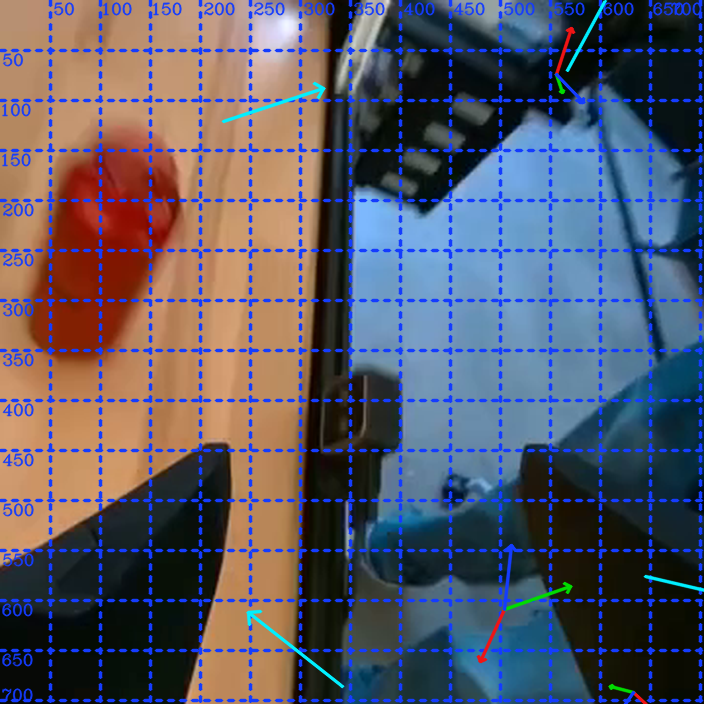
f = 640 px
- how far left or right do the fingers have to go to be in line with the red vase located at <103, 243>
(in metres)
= left: 0.097
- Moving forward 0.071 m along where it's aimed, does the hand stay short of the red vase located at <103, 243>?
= yes
